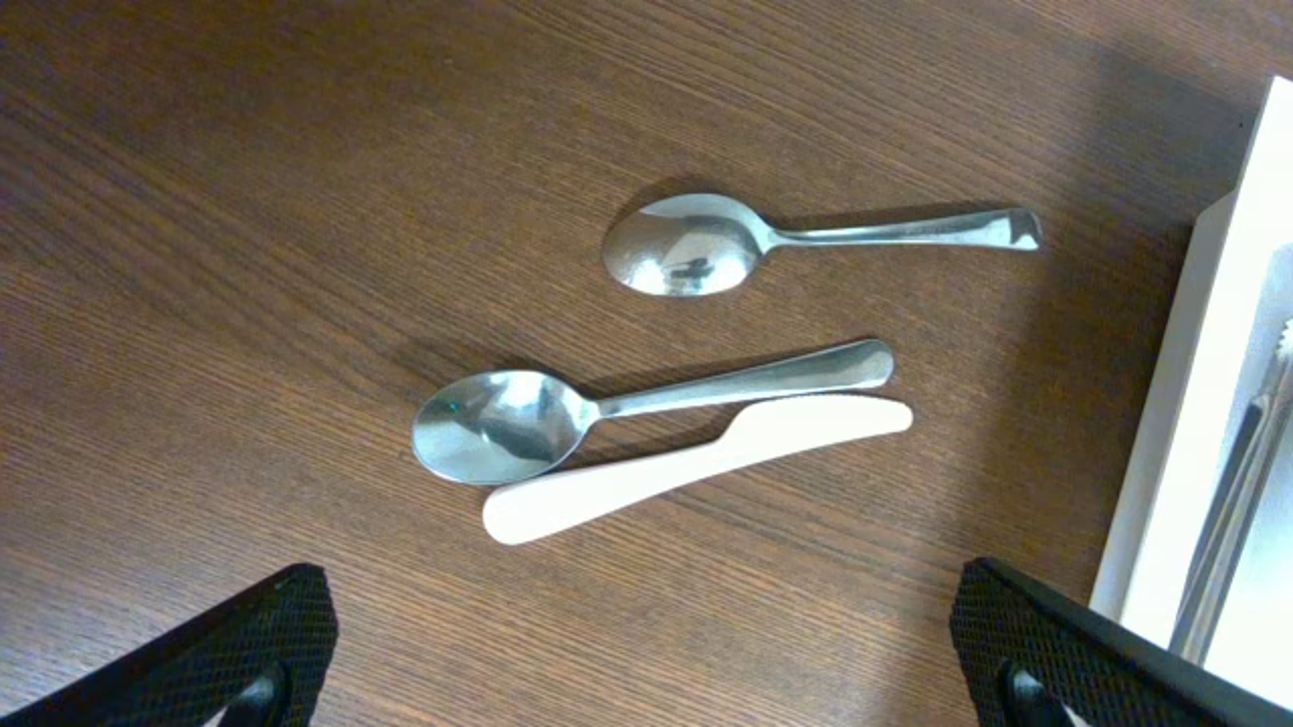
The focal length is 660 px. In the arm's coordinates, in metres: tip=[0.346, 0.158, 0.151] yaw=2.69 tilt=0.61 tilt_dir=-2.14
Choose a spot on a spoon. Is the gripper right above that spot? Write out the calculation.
Spoon: at (683, 249)
Where the gripper would land: (611, 514)
Gap right in the image: about 0.027 m
Gap up in the image: about 0.104 m
Image right, in the arm's axes = (cos(yaw), sin(yaw)) = (cos(2.69), sin(2.69)) = (-0.900, 0.436)
Image up, in the arm's axes = (-sin(yaw), cos(yaw)) = (-0.436, -0.900)
Move = gap right * image right + gap up * image up = 0.027 * (-0.900, 0.436) + 0.104 * (-0.436, -0.900) = (-0.070, -0.082) m
Target = tip + move = (0.346, 0.158) + (-0.070, -0.082) = (0.276, 0.076) m
Distance to move = sqrt((-0.070)^2 + (-0.082)^2) = 0.108 m
Lined up (within 0.02 m)? 0.108 >= 0.02, so no
